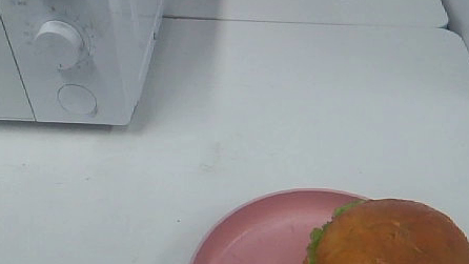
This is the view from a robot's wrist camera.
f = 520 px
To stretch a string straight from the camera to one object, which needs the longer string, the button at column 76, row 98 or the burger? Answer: The button.
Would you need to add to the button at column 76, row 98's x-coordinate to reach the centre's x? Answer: Yes.
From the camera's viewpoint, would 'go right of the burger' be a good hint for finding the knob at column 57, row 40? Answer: No.
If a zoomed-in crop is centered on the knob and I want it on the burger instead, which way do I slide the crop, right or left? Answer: Right.
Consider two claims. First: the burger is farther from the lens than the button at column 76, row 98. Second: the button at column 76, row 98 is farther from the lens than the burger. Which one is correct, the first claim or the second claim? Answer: The second claim.
